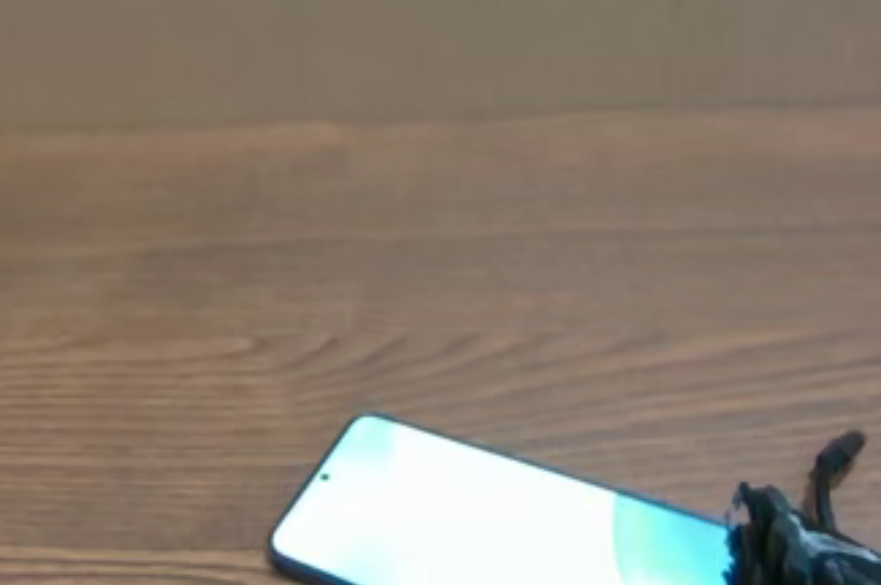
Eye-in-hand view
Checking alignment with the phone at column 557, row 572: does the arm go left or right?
right
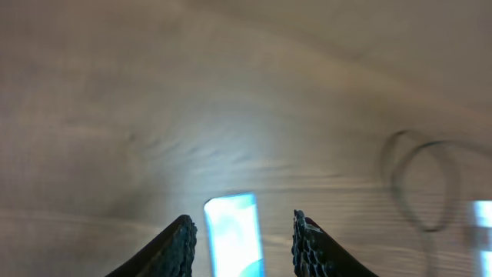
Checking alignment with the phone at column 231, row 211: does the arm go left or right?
left
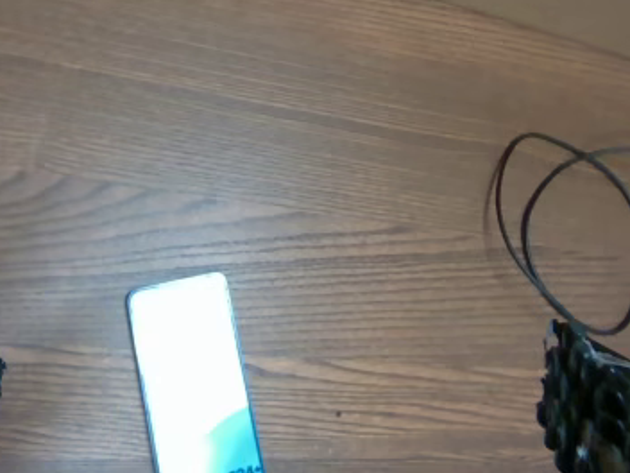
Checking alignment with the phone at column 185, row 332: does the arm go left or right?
left
